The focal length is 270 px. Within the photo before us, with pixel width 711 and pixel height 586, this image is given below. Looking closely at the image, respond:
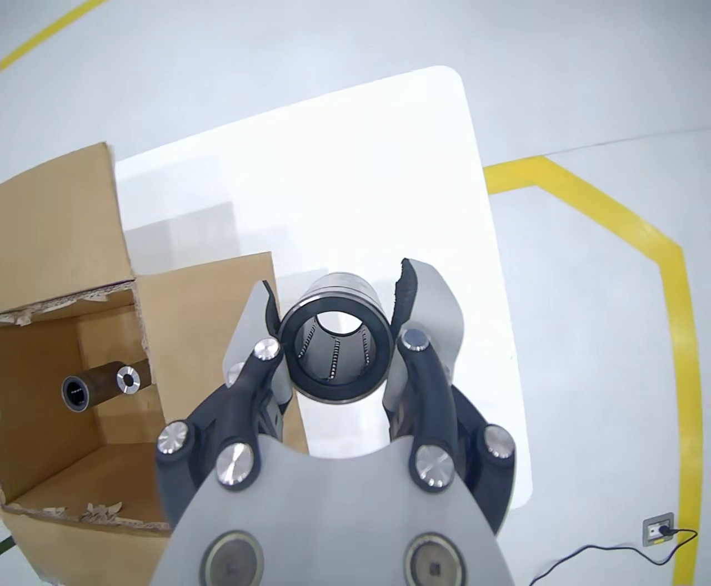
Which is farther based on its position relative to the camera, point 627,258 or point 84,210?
point 627,258

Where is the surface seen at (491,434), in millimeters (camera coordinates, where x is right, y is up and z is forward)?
(41, -42, 70)

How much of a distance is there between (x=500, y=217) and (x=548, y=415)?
0.698 m

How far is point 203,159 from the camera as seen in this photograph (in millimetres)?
380

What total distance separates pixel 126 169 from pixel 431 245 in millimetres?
477

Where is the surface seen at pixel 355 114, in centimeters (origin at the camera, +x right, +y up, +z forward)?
(1.5, 22.1, 34.2)

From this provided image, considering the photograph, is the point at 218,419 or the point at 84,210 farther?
the point at 84,210

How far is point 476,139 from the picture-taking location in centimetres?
89.1

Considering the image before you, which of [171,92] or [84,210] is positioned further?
[171,92]

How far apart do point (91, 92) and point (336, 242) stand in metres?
1.659

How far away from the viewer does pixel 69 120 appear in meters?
1.154

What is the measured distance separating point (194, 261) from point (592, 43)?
4.833ft

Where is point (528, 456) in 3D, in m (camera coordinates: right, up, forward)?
(0.244, -0.231, 0.325)

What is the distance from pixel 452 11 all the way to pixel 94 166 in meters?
1.304

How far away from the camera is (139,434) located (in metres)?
0.395

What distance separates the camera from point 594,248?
2.702 feet

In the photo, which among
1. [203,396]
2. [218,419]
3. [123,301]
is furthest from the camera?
[123,301]

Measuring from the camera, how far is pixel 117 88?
1.123 metres

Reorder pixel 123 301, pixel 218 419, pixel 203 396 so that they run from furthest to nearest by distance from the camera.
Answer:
pixel 123 301, pixel 203 396, pixel 218 419

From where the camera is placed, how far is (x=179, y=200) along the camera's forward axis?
1.279 ft

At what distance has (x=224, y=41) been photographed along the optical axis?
40.60 inches

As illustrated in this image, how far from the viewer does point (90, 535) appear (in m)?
0.233

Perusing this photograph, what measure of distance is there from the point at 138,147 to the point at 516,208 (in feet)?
5.026
